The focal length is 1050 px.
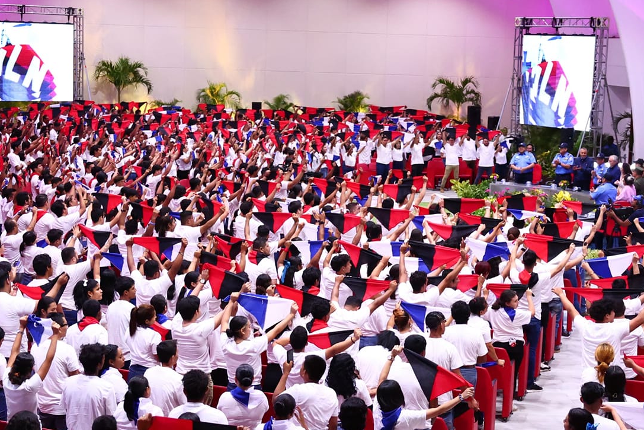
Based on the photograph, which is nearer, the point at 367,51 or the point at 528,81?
the point at 528,81

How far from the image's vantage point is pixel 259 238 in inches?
449

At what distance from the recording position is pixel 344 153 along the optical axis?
24.4 m

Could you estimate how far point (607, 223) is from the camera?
1728 cm

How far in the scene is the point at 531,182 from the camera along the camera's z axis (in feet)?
80.9

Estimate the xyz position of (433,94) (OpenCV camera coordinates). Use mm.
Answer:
(3782, -4098, 35648)

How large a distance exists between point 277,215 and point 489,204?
20.7ft

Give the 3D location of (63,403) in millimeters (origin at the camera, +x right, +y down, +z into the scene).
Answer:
(-1892, 1372, 7603)

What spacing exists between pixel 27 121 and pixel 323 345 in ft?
57.0

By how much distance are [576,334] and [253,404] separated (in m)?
7.89

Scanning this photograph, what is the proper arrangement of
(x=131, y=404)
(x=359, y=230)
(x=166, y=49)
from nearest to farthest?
(x=131, y=404) < (x=359, y=230) < (x=166, y=49)

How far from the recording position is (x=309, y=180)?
16981 millimetres

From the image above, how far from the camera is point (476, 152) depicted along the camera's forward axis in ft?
82.6

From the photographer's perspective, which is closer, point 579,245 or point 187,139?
point 579,245

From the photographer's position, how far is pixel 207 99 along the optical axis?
34.6 m

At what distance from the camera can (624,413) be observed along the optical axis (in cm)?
726

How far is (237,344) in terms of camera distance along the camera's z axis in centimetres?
814

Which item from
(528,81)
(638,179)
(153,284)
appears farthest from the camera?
(528,81)

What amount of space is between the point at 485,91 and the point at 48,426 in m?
29.8

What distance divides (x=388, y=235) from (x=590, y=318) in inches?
154

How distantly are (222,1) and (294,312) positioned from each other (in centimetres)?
2745

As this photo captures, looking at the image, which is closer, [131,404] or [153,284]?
[131,404]

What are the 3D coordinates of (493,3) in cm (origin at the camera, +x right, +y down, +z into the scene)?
(582, -715, 3565)
